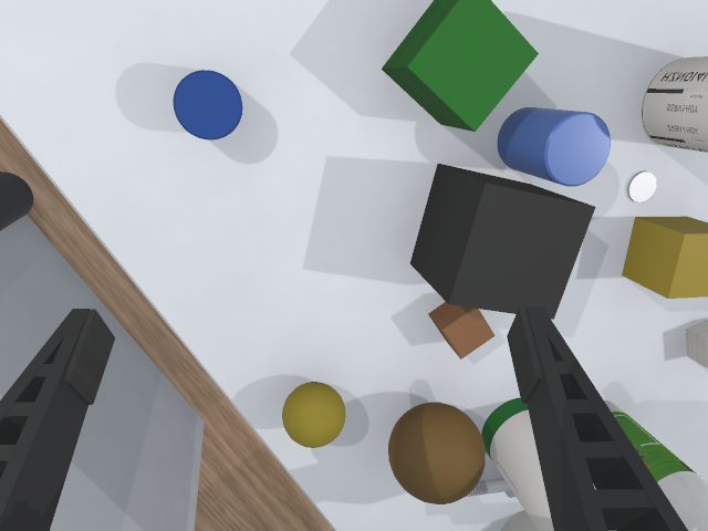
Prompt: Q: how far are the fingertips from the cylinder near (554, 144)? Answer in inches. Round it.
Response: 8 in.

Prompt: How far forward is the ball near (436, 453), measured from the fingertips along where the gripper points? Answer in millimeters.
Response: 43 mm.

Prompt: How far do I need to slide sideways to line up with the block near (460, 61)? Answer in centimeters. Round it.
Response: 6 cm right.

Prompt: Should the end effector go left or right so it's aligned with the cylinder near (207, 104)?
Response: Left.

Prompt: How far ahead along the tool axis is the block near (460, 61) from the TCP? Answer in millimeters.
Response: 163 mm.

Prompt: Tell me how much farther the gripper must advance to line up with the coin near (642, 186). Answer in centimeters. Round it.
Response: 19 cm.

